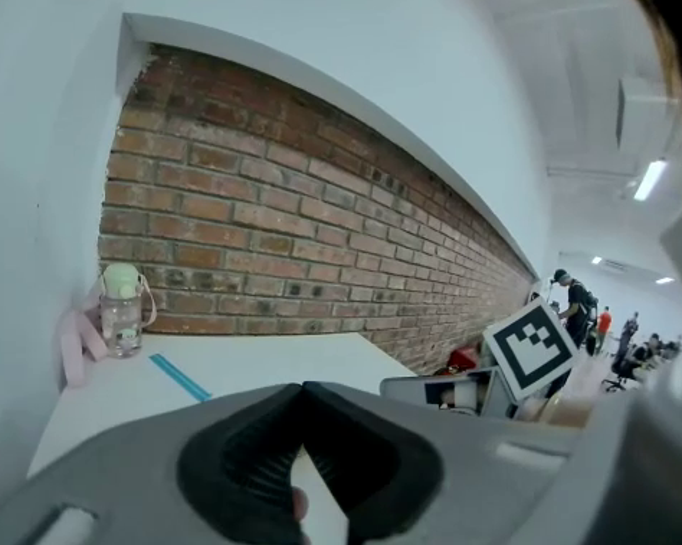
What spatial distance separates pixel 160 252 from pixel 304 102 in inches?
21.30

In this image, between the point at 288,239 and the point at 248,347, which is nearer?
the point at 248,347

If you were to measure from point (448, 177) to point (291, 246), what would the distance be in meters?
0.70

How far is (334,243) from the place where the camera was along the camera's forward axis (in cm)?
67.5

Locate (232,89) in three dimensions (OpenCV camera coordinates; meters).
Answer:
(-0.242, -0.450, 0.396)

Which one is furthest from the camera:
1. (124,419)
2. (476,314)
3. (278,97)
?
(476,314)

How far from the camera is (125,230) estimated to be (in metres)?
0.33

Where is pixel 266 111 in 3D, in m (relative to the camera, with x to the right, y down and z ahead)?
(-0.172, -0.413, 0.460)

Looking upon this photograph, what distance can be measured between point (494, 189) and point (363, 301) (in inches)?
38.41

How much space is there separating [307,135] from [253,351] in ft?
1.96

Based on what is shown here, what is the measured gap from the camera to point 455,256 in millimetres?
1189

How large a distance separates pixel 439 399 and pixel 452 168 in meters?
0.82

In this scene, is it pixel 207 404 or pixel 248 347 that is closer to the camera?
pixel 207 404

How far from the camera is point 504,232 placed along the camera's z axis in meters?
1.43

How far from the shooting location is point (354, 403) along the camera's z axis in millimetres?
80

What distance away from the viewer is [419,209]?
2.939ft

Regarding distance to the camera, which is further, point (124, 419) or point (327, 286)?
point (327, 286)

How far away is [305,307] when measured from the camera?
26.01 inches

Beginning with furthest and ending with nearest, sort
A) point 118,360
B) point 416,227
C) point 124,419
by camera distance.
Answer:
point 416,227 → point 118,360 → point 124,419

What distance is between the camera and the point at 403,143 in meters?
0.65

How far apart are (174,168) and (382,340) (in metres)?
0.95

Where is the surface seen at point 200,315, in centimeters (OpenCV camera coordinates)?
(-35.3, 11.0, 47.3)

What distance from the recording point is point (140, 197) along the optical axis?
0.34 meters
